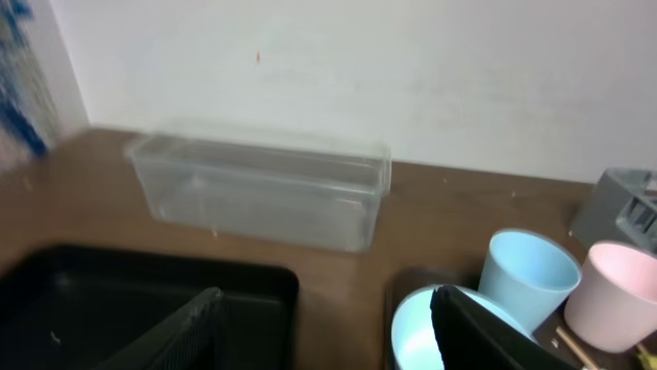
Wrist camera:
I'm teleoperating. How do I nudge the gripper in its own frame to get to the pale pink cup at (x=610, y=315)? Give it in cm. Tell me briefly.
Go 25.2 cm right, 16.3 cm down and 14.5 cm forward.
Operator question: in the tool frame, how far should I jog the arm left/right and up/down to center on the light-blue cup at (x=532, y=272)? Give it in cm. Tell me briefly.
Go 20.7 cm right and 15.7 cm down.
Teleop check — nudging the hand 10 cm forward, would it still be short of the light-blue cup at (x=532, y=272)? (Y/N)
Y
